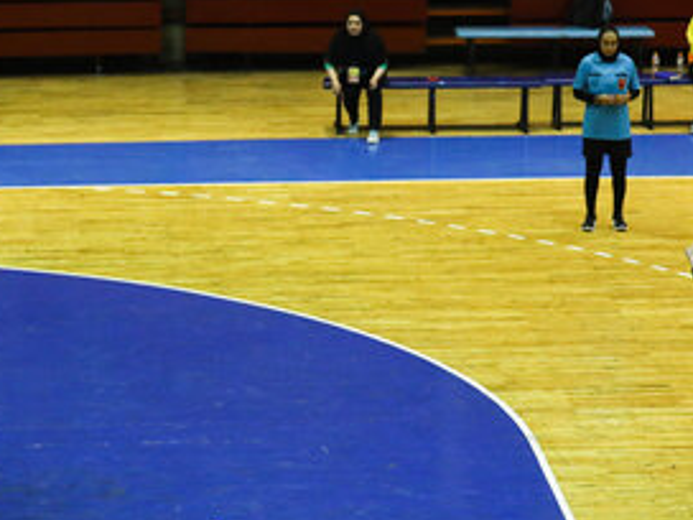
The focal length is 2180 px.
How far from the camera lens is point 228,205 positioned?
71.4 ft

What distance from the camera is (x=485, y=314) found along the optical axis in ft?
57.1

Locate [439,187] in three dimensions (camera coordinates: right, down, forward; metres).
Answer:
(0.96, -0.75, 22.61)

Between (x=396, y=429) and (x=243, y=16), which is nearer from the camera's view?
(x=396, y=429)

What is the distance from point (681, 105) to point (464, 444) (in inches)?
584

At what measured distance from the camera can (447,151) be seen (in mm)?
24838

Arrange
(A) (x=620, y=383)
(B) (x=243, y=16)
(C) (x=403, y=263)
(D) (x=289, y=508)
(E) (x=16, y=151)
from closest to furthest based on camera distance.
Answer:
(D) (x=289, y=508), (A) (x=620, y=383), (C) (x=403, y=263), (E) (x=16, y=151), (B) (x=243, y=16)

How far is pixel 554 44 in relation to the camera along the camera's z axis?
31.8m

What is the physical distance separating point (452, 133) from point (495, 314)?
8899 millimetres

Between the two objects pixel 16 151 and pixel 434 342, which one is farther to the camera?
pixel 16 151

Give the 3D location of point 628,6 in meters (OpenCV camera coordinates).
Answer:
(4.04, -3.63, 31.51)

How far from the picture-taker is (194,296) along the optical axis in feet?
59.3

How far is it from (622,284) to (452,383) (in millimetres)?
3328

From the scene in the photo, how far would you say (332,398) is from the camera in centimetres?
1520

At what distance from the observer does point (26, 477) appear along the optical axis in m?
13.6

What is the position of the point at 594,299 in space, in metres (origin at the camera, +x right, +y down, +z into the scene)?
(2.03, 0.32, 17.90)

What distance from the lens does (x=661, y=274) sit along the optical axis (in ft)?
61.3

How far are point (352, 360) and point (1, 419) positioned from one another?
9.05 ft

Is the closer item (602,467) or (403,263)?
(602,467)

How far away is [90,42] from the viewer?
3136 centimetres

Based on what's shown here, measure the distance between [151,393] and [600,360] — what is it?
3333 mm

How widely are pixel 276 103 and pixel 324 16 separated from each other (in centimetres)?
342

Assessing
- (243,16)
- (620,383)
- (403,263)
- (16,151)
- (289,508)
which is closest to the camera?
(289,508)
